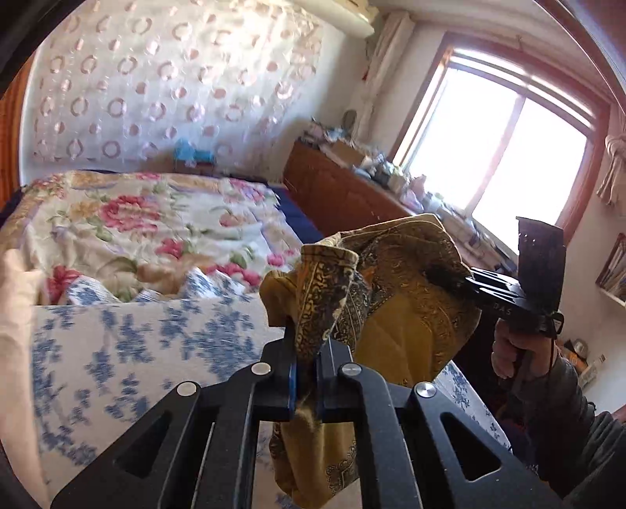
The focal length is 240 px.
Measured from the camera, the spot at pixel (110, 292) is 45.5 centimeters away.
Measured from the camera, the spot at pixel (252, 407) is 6.1 centimeters away.
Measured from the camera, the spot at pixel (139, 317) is 20.9 centimeters away.
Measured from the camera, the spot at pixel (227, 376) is 20.8 centimeters away.
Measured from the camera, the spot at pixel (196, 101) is 132.0 centimeters away.
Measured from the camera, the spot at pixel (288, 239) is 99.6 centimeters away.
